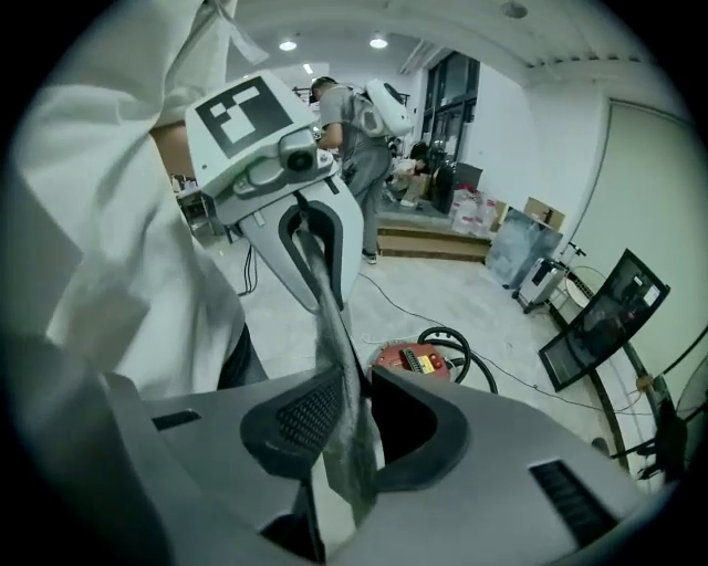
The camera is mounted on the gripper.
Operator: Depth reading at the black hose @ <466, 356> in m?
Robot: It's 0.81 meters away.
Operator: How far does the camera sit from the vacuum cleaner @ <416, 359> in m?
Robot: 0.49 meters, roughly.
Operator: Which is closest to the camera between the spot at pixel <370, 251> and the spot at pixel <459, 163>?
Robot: The nearer one is the spot at pixel <370, 251>.
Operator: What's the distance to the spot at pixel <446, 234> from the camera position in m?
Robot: The depth is 2.06 meters.
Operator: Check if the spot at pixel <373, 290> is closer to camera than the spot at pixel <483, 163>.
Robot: Yes.
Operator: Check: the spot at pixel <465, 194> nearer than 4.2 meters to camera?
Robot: Yes.
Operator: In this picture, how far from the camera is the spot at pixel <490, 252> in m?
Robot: Looks like 1.78 meters.
